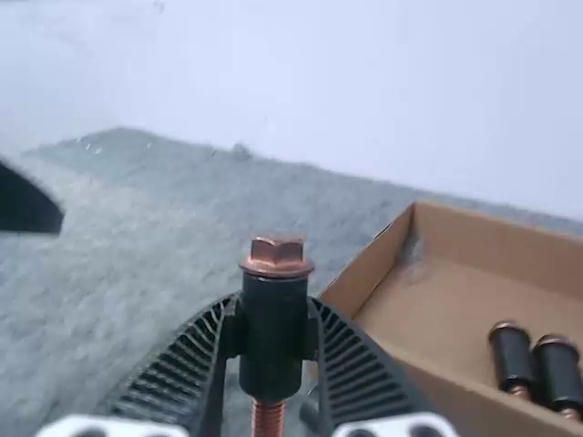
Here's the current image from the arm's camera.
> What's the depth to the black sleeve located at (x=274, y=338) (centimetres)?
11.1 centimetres
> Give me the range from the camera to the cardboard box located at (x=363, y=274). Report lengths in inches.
10.0 inches
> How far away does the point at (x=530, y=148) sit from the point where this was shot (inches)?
15.1 inches
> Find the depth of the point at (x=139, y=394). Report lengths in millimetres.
80 millimetres
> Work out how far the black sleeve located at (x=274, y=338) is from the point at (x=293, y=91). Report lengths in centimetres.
42.3 centimetres
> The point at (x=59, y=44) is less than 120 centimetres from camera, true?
yep
